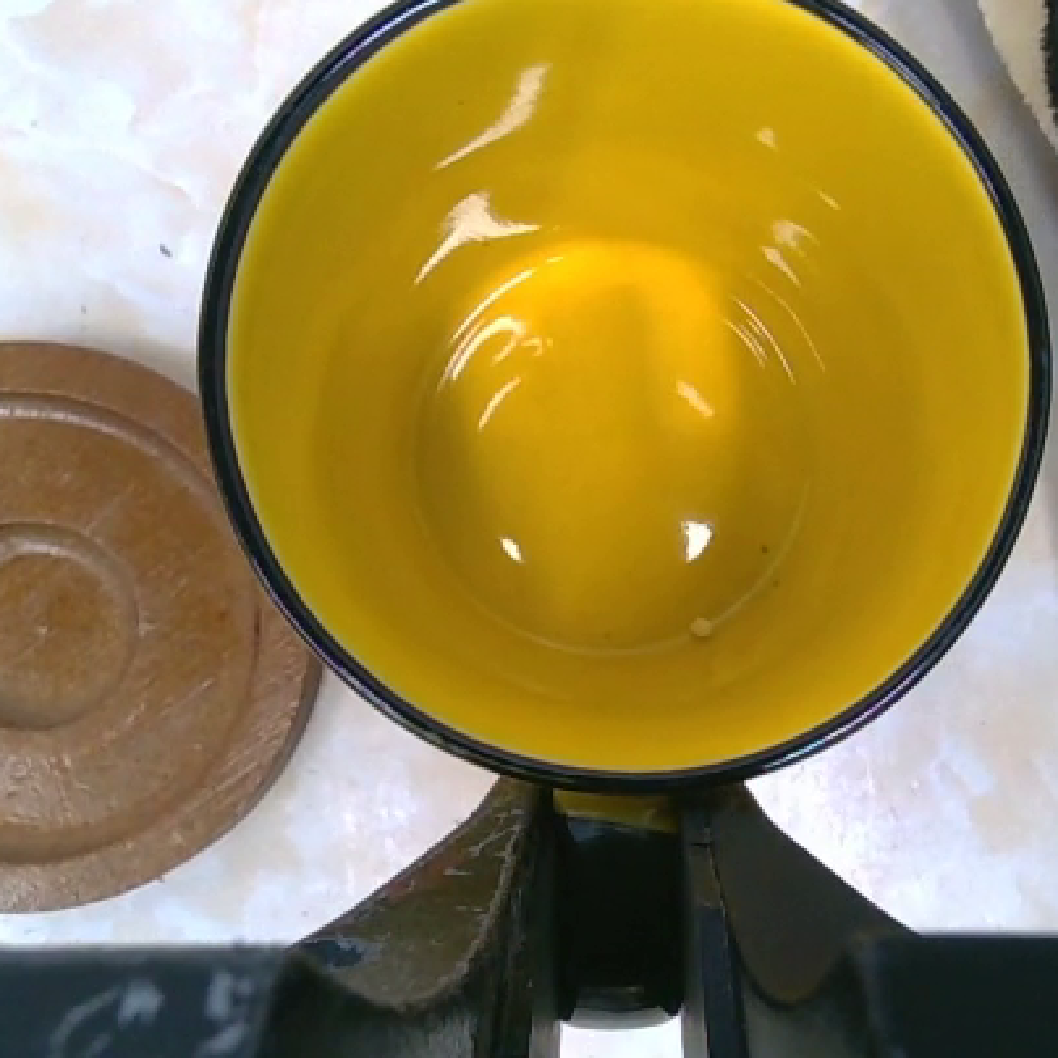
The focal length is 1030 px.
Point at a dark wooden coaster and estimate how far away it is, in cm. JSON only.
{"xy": [66, 687], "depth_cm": 19.9}
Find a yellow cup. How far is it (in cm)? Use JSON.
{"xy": [624, 339], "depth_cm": 14.2}
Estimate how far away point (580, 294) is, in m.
0.14
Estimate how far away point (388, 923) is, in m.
0.08
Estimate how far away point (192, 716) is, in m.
0.20
